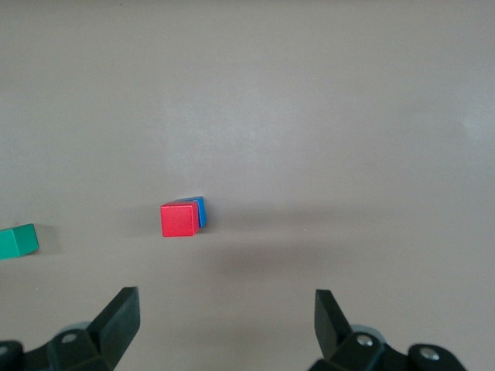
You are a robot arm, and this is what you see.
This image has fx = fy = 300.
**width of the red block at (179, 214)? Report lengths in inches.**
2.2in.

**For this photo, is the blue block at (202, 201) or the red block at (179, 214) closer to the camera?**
The red block.

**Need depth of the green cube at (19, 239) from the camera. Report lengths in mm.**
516mm.

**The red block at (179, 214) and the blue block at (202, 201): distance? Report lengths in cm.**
9.1cm.

